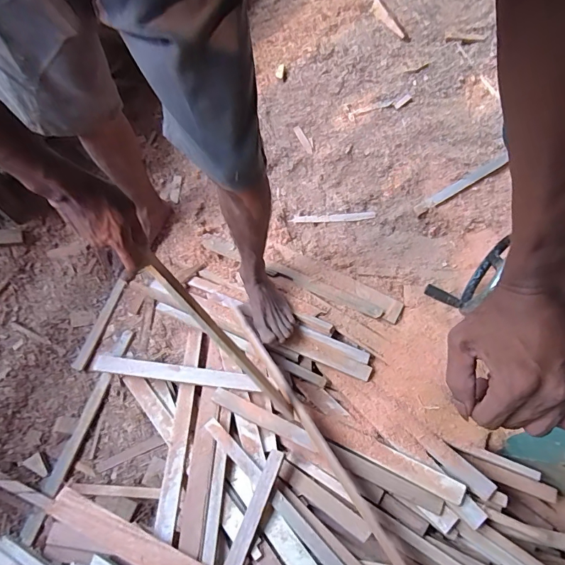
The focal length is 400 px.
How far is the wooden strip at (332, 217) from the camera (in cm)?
107.4
